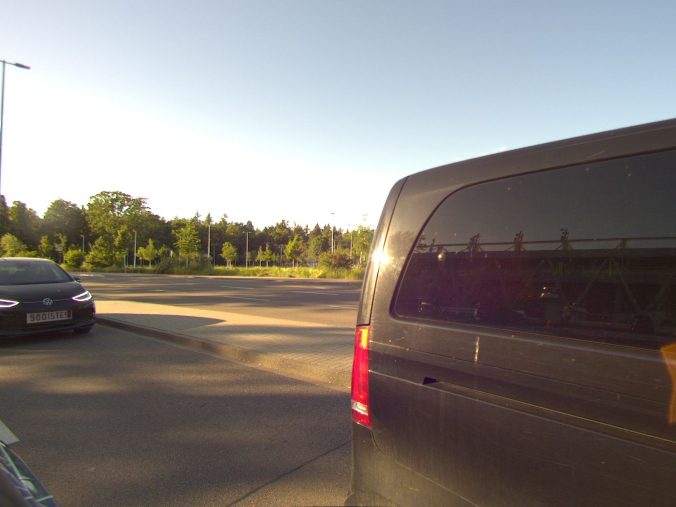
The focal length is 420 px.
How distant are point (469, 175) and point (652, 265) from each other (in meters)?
0.56

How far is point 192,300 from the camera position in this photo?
16.4 metres

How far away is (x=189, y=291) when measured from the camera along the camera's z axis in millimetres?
21302

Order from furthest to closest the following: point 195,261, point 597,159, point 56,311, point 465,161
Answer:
point 195,261
point 56,311
point 465,161
point 597,159

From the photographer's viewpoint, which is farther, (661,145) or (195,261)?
(195,261)

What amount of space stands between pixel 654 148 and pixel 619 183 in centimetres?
12

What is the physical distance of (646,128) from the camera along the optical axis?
3.79 ft

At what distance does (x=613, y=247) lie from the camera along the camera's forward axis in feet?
3.82

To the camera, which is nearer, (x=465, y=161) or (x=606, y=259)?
(x=606, y=259)

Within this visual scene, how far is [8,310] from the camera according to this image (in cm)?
737

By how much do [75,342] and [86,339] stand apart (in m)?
0.40

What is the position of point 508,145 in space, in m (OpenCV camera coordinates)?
(0.57, -0.35, 1.39)

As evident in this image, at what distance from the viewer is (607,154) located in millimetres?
1190

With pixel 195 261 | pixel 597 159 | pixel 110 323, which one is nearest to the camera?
pixel 597 159

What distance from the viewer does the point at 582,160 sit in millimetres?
1228

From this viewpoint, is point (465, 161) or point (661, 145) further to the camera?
point (465, 161)

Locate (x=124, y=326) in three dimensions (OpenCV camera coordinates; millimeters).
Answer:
(-4473, 1487, 8920)

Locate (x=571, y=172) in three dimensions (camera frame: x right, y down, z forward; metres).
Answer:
(0.67, -0.23, 1.20)

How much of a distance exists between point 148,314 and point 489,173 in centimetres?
1063

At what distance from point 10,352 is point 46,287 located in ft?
4.34

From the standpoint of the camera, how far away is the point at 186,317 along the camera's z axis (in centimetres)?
981

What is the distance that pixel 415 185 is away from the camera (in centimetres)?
159

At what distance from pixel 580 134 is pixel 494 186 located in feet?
0.95
